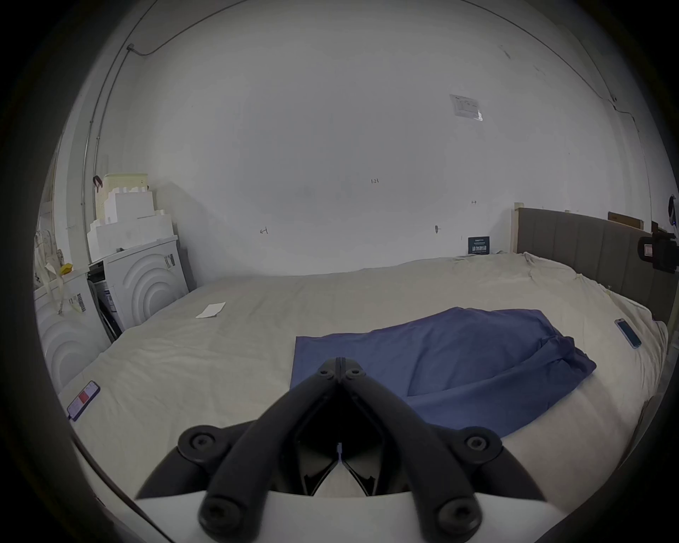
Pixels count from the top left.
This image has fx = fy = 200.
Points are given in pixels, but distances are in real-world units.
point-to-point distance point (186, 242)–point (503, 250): 85 inches
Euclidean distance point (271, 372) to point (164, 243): 42 inches
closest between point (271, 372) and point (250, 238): point (271, 372)
